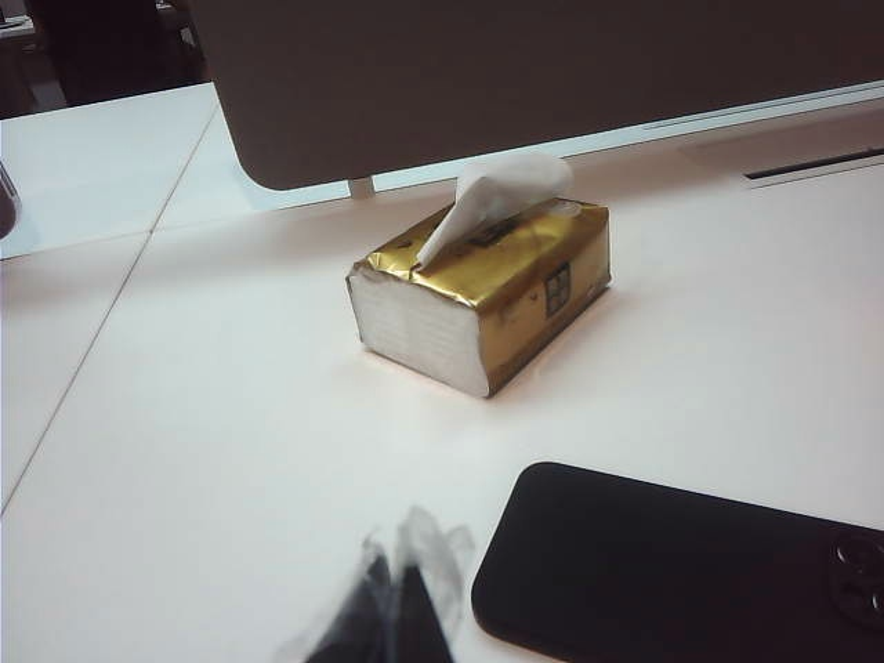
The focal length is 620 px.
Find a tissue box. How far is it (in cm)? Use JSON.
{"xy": [464, 321], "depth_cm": 31.1}
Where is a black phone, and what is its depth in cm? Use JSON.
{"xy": [605, 569], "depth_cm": 23.0}
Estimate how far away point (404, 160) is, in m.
0.585
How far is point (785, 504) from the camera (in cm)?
25.5
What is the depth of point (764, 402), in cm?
30.5
